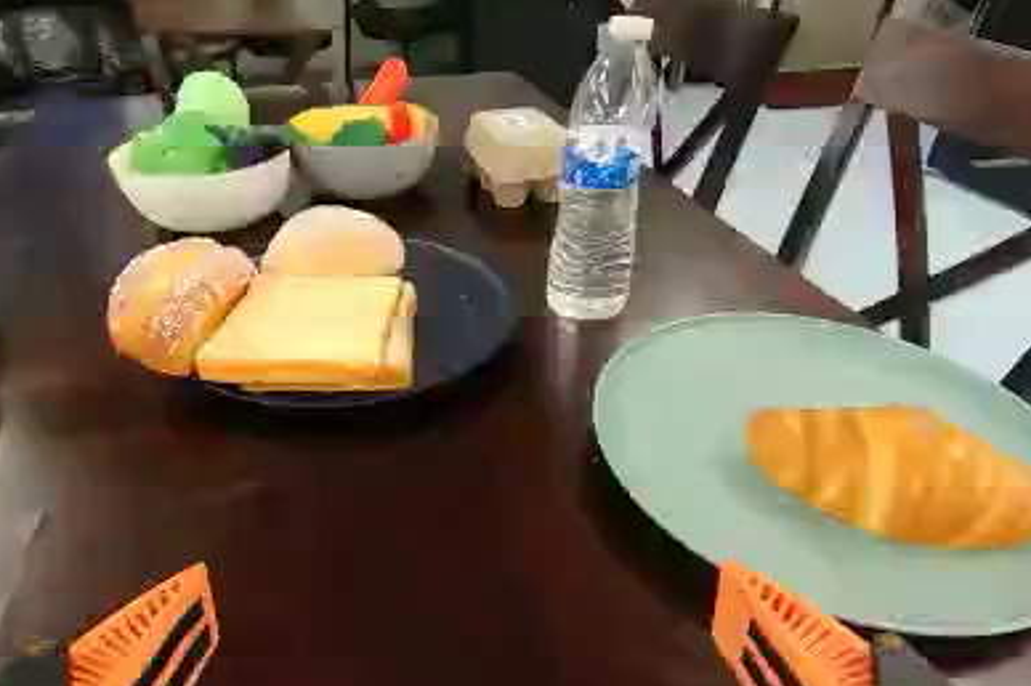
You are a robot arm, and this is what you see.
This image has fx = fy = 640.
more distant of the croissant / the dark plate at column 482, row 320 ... The dark plate.
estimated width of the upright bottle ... 52 millimetres.
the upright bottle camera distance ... 422 millimetres.
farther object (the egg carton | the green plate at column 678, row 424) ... The egg carton.
